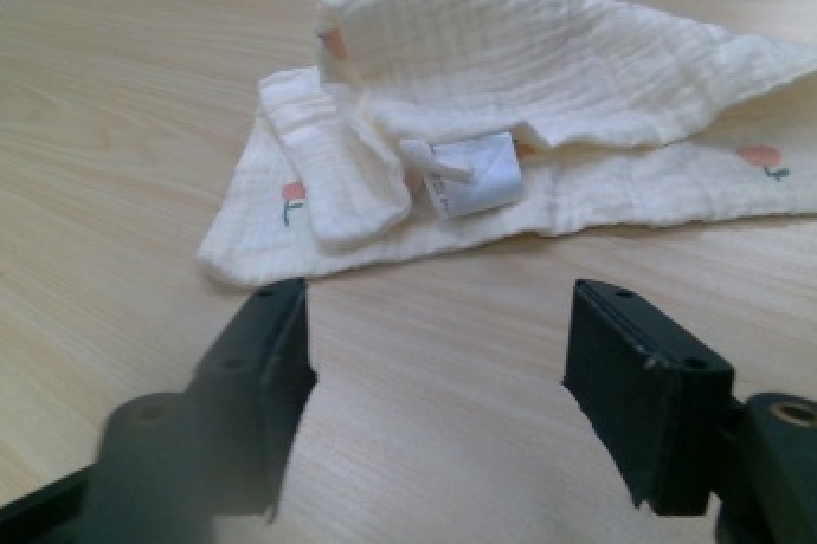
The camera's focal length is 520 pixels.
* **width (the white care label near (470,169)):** 3.5 cm
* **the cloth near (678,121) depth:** 21.4 cm
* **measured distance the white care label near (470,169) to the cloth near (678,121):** 10.1 cm
